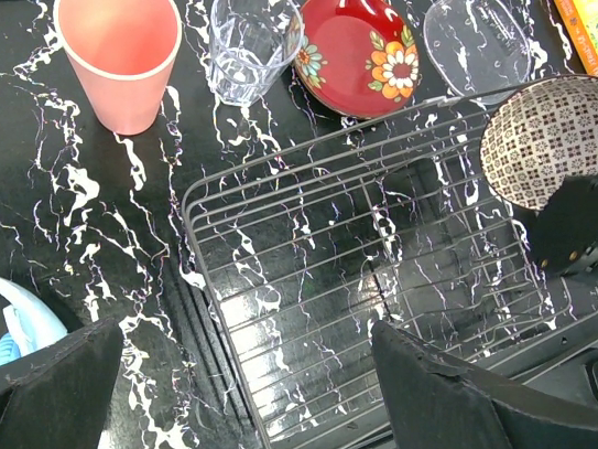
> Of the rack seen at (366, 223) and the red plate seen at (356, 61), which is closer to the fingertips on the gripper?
The rack
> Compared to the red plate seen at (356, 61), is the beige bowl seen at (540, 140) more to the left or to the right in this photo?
Right
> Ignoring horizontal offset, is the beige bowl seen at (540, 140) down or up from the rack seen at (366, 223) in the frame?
Up
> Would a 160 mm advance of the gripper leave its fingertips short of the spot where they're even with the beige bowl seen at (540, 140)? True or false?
True
